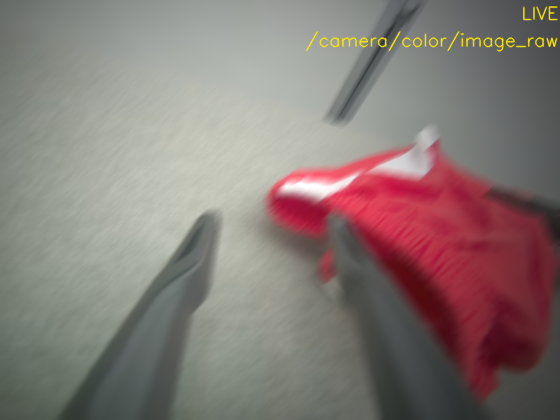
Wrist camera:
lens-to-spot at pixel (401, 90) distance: 63.8 centimeters
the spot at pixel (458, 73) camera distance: 61.6 centimeters
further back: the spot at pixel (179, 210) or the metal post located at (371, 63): The metal post located at (371, 63)
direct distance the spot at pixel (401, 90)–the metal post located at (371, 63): 9.8 centimeters
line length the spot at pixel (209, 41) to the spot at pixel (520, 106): 73.6 centimeters
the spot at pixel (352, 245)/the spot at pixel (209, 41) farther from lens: The spot at pixel (209, 41)
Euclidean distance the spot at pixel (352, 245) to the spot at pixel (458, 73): 71.4 centimeters
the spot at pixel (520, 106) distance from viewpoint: 67.7 centimeters
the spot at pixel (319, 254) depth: 17.0 centimeters
